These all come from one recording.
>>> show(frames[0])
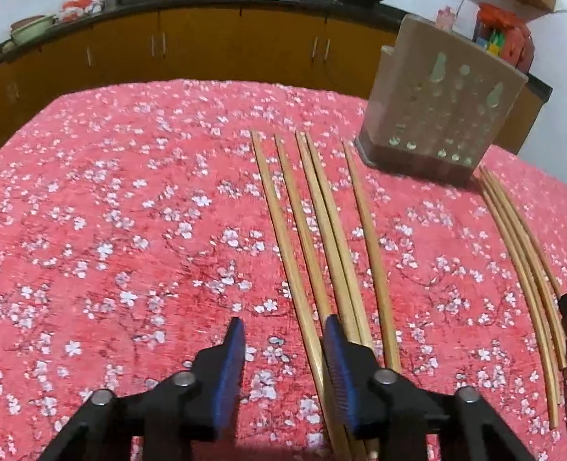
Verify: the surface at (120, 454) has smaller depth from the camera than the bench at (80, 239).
Yes

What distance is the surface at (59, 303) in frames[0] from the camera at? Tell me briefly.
It's roughly 0.121 m from the lens.

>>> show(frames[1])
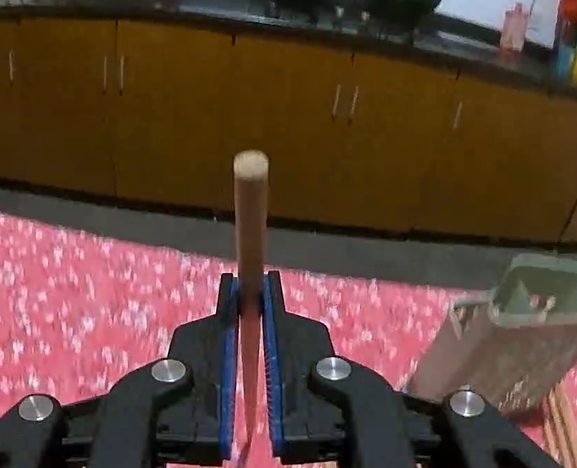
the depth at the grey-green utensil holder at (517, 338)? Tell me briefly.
I'd estimate 0.252 m.

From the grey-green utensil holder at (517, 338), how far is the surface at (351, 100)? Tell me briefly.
I get 1.201 m.

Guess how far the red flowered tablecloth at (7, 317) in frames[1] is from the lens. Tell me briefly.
About 0.325 m from the camera.

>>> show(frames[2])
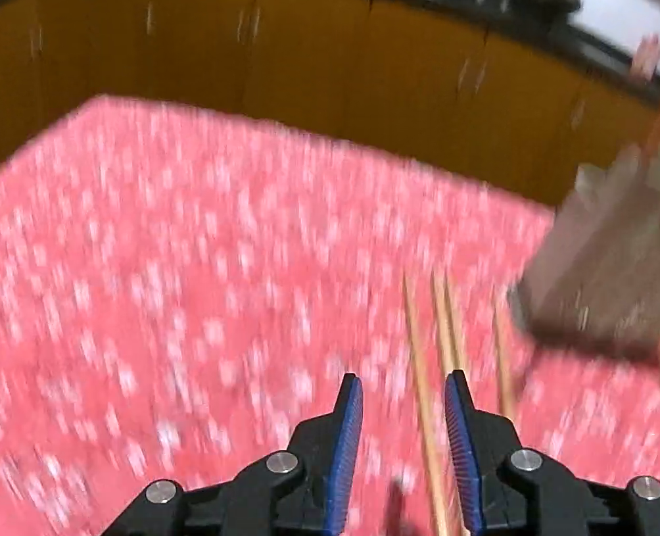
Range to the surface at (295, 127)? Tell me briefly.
1.407 m from the camera.

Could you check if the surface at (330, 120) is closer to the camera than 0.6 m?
No

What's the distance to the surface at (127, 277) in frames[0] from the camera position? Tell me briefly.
Somewhere near 0.141 m.

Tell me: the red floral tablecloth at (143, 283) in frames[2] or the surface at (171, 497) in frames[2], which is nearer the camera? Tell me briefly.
That would be the surface at (171, 497) in frames[2].

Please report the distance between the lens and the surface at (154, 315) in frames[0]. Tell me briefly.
Roughly 0.130 m from the viewpoint.

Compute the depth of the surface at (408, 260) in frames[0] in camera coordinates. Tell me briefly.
Estimated at 0.177 m.

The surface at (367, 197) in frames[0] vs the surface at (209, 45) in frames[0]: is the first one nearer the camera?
Yes

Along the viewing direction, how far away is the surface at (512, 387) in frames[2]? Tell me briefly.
It's roughly 0.221 m from the lens.

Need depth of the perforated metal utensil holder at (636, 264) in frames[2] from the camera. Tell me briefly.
It's 0.188 m away.

